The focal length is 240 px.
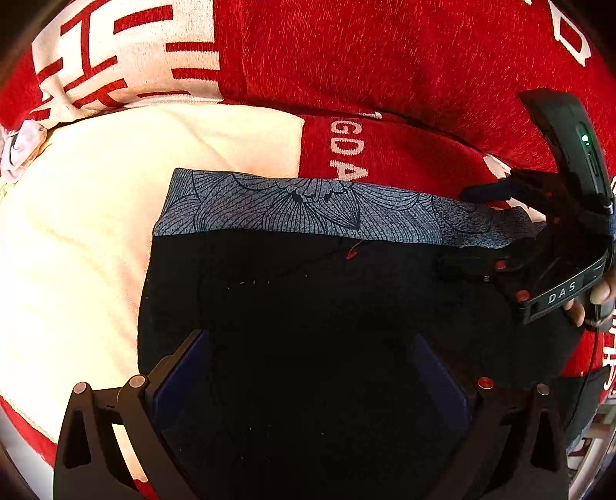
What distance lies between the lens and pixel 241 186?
0.15 metres

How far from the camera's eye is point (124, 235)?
14.0cm

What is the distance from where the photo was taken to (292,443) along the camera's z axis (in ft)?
0.34

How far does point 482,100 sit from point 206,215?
277 mm

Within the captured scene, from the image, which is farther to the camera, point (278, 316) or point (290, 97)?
point (290, 97)

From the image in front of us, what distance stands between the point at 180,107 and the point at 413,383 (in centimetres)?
31.8

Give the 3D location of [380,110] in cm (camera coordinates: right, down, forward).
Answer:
(7.6, -16.6, 21.2)

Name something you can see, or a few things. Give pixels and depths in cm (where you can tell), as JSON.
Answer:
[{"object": "grey flower-patterned waistband", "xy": [293, 210], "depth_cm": 15.0}, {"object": "black pants", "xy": [293, 308], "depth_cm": 12.8}, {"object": "red blanket", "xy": [385, 58]}]

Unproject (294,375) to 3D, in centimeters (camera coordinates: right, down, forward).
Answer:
(-0.8, 6.1, 11.8)

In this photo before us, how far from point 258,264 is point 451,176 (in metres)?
0.21

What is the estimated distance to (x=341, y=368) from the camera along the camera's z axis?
0.12 metres

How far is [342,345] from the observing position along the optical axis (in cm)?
12.3

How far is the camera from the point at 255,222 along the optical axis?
144 millimetres

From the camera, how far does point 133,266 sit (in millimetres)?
136

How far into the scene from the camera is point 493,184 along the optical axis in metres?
0.16

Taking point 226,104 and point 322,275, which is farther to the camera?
point 226,104

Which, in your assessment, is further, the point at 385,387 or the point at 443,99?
the point at 443,99

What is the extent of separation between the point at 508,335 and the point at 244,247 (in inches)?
7.91
